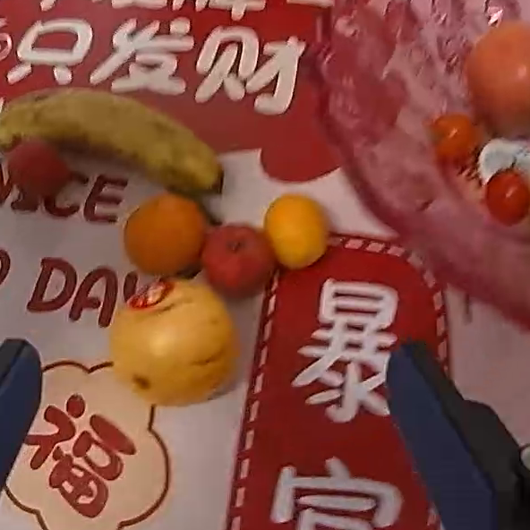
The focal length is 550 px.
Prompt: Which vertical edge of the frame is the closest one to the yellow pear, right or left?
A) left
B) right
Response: A

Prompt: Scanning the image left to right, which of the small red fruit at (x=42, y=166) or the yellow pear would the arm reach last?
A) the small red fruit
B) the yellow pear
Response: B

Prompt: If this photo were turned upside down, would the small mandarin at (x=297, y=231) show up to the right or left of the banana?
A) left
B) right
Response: A

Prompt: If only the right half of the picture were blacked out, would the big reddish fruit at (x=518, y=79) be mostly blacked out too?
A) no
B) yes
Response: B

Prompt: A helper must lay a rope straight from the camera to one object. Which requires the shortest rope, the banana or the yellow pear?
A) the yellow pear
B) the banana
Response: A

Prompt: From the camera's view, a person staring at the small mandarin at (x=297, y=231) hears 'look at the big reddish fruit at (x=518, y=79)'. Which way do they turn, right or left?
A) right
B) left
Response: A

